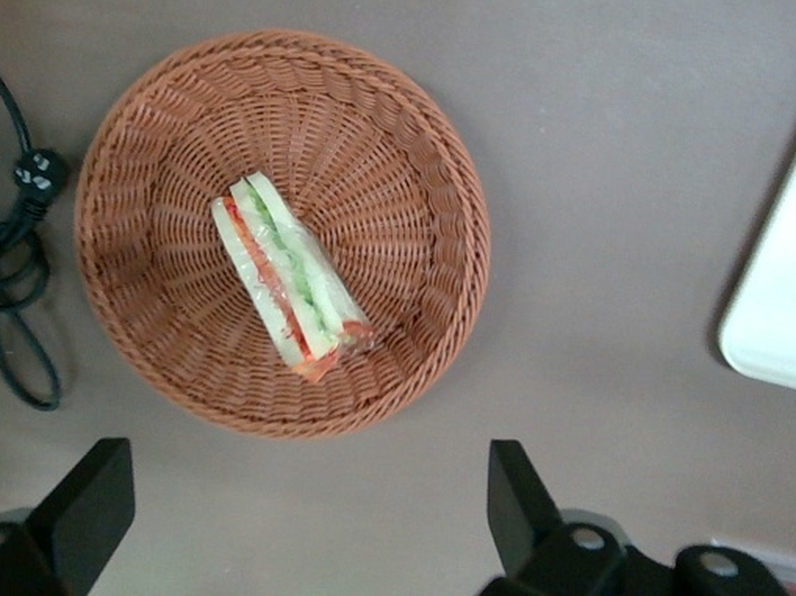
width across the round reddish-brown wicker basket = 11.4 inches
front-most of the round reddish-brown wicker basket, the sandwich = the sandwich
the sandwich at (313, 319) distance from the round reddish-brown wicker basket at (362, 152) = 5.4 inches
estimated width of the sandwich = 2.2 inches
